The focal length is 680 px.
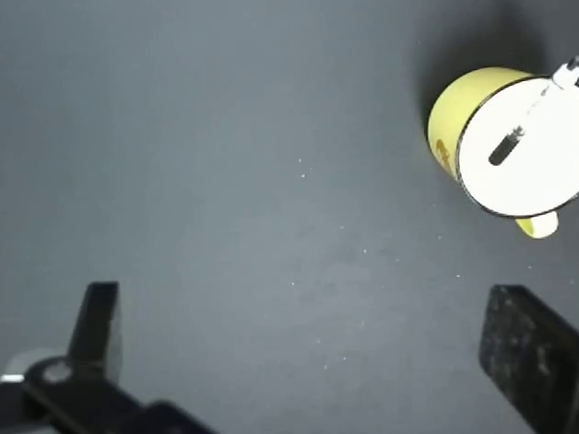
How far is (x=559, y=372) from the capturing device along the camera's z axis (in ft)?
0.45

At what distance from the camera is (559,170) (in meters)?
0.48

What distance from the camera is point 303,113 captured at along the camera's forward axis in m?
0.54

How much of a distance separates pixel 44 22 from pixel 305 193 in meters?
0.24

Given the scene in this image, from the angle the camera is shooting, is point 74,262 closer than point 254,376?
Yes

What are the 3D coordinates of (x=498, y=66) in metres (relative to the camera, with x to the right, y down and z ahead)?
(0.154, -0.113, 0.544)

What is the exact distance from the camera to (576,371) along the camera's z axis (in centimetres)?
13.5

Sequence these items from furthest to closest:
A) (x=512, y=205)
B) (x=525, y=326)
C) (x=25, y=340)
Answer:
(x=25, y=340) > (x=512, y=205) > (x=525, y=326)

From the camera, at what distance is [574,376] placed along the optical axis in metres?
0.14

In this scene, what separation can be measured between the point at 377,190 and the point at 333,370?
0.17m

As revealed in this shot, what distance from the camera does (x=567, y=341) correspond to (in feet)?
0.45

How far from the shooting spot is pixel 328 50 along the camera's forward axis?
0.52m

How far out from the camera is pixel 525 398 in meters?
0.15

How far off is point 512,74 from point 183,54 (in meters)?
0.23

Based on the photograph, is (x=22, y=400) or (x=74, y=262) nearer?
(x=22, y=400)

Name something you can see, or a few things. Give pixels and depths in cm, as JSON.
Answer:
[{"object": "slim white-and-dark pen", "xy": [537, 110], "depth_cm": 46.9}]

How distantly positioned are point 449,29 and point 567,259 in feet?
0.73

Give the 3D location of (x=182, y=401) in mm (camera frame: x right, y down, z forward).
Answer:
(-100, 172, 620)
